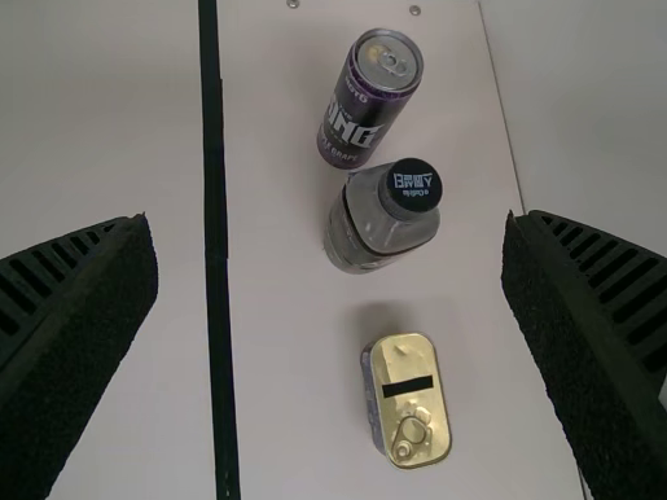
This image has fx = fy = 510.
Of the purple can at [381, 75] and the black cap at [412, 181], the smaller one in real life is the black cap.
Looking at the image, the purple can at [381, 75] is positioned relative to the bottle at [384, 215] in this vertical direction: up.
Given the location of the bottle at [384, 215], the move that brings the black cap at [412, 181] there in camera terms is 0.7 inches left, 0.9 inches down and 0.5 inches forward.
